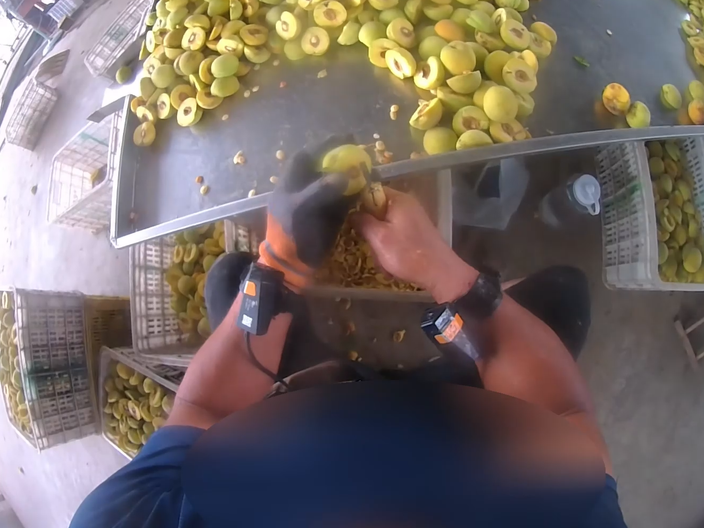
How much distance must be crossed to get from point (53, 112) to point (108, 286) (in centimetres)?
176.9

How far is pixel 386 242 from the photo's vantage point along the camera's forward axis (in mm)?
332

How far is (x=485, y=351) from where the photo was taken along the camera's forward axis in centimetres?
31.3

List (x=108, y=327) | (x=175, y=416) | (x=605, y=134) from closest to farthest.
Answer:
(x=175, y=416) → (x=605, y=134) → (x=108, y=327)

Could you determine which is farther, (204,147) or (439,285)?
(204,147)

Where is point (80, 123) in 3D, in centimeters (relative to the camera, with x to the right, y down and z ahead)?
(-155.6, -80.7, 127.6)

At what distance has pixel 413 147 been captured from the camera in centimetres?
53.3

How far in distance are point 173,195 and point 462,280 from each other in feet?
1.858

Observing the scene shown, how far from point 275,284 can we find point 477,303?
0.663 feet

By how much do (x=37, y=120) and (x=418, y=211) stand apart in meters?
2.826

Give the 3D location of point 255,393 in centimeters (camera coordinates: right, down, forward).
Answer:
(-11.4, 15.8, 36.5)

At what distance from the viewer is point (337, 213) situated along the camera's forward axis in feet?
1.189

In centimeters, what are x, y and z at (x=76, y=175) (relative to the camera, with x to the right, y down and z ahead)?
(-124.2, -39.3, 105.6)

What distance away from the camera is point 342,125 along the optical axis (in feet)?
1.747

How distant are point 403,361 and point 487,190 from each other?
1.701 ft

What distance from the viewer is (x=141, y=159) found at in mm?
626

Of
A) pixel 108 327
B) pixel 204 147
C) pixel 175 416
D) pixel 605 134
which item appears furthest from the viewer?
pixel 108 327

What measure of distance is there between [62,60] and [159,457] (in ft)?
11.250

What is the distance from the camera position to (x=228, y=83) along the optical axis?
56.8 centimetres

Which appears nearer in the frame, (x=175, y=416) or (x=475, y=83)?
(x=175, y=416)

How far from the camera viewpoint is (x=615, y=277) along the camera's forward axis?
0.746 m

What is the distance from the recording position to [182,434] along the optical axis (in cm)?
25.7
